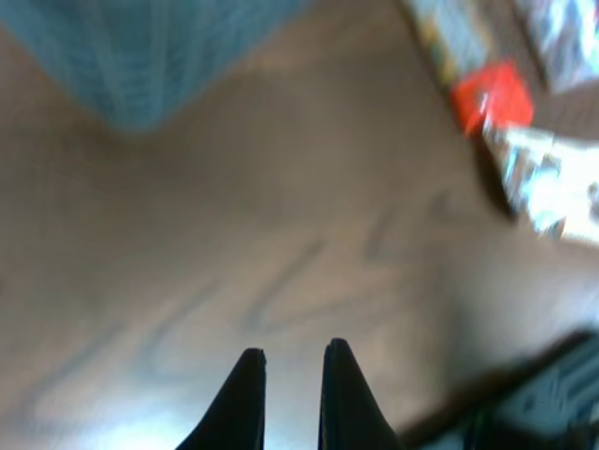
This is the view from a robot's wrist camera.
Question: What's the distance to the spot at pixel (31, 340) from the camera position?
A. 86.6 cm B. 51.0 cm C. 30.0 cm D. 17.7 cm
Answer: C.

Question: How far does the camera sit from the spot at pixel (134, 368)?
A. 20.8 cm B. 32.0 cm
Answer: B.

Question: Estimate the camera's range to the spot at pixel (492, 316).
A. 43.9 cm B. 92.8 cm C. 20.8 cm D. 195.9 cm
Answer: A.

Question: distance from the spot at pixel (492, 316) to the spot at pixel (33, 394)?
A. 24.0 cm B. 43.3 cm C. 7.3 cm D. 13.3 cm
Answer: B.

